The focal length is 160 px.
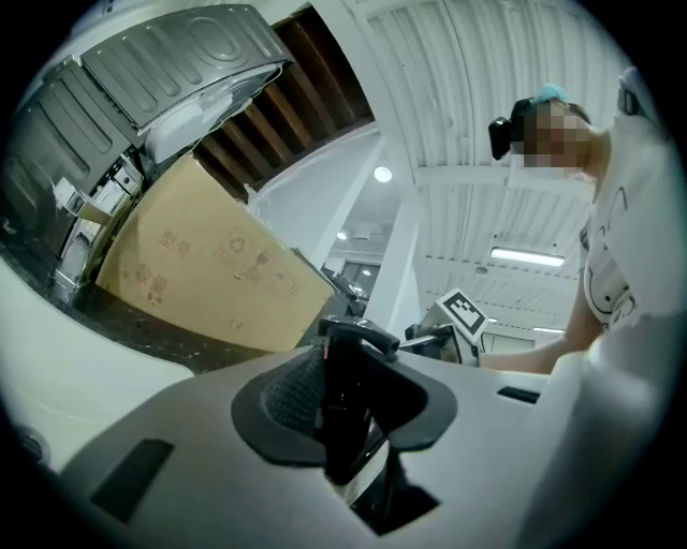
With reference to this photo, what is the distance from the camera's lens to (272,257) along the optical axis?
347 millimetres

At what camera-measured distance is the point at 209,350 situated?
0.22m

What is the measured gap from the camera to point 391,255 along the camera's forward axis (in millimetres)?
1592

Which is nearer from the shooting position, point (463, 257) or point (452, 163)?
point (452, 163)

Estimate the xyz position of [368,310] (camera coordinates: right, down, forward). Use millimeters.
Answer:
(249, 373, 1396)

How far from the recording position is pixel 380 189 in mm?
2294

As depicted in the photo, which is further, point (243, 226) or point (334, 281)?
point (334, 281)

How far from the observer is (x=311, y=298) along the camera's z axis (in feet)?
1.58

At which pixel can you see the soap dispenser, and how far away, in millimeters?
[342, 399], 94 millimeters

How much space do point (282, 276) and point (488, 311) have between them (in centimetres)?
535.9

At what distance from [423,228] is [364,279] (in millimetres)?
1888

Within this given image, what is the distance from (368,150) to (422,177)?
790 mm

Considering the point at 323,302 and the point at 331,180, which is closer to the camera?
the point at 323,302

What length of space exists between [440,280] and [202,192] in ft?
14.17

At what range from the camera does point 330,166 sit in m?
1.33

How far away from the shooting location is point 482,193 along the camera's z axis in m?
1.51

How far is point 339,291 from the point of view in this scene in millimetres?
1184

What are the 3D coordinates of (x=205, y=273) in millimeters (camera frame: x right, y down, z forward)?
(-252, 10, 251)
